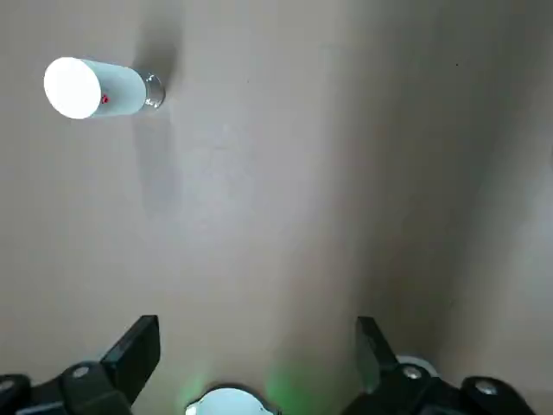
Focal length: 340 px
Estimate how far the oil pot near x=97, y=86 lies from the surface at x=411, y=288 in the physical scene. Answer: 55.7 cm
Which has the larger depth value, the oil pot near x=97, y=86 or the surface at x=451, y=220? Answer: the surface at x=451, y=220
Which is nearer to us in this shot, the surface at x=102, y=47 or the surface at x=441, y=382? Answer: the surface at x=441, y=382
Need depth of the surface at x=460, y=246 from the camera. Answer: 56.3 cm
how much further is the surface at x=411, y=288 than the surface at x=315, y=121 from the cam Answer: 8.5 cm
Please give distance of the surface at x=451, y=220 from the surface at x=146, y=200. Answer: 50.6 cm
